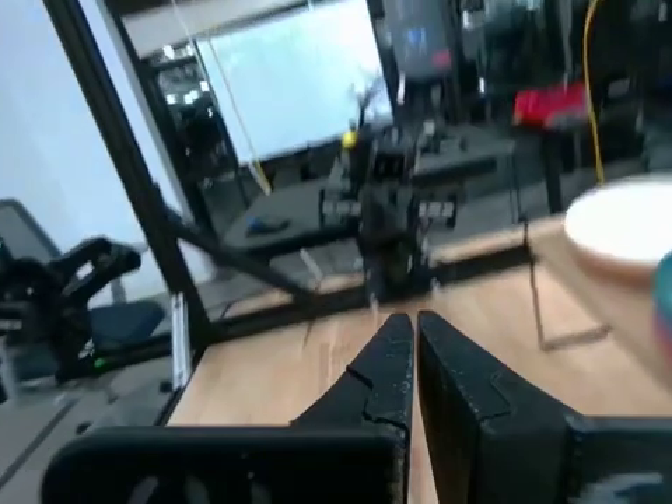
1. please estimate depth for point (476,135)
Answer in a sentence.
The camera's distance to point (476,135) comes out to 117.7 cm.
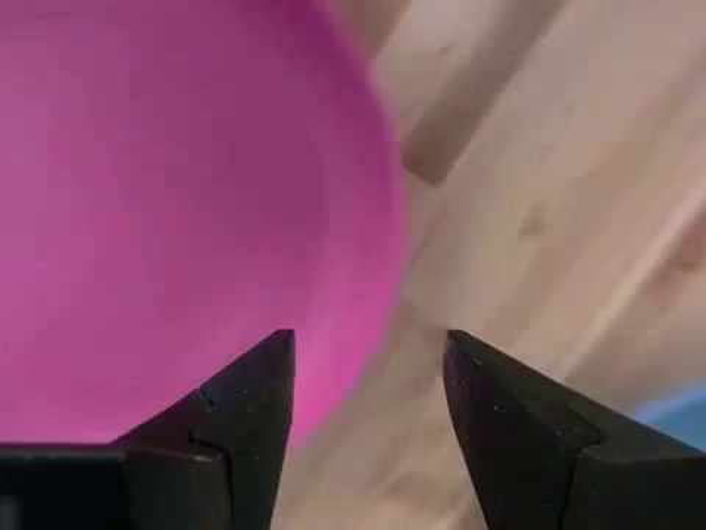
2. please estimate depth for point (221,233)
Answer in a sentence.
The camera's distance to point (221,233) comes out to 16.7 cm.
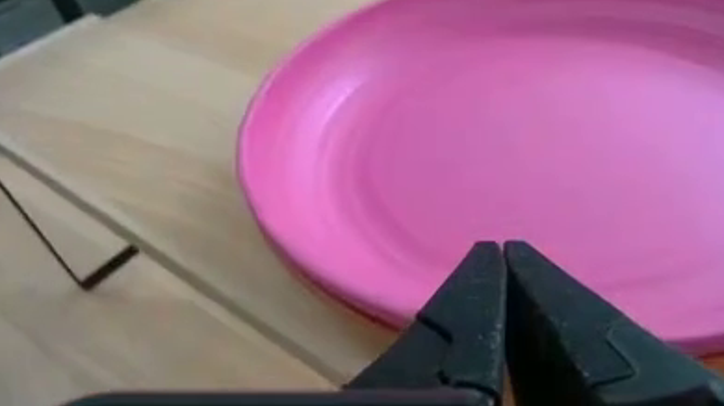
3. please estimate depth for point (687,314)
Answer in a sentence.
The camera's distance to point (687,314) comes out to 14.2 cm.
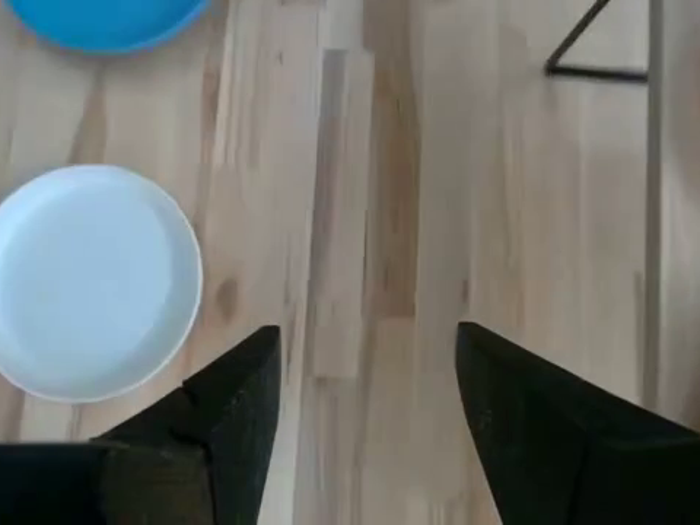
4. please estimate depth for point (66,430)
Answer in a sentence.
The camera's distance to point (66,430) comes out to 35.8 cm.
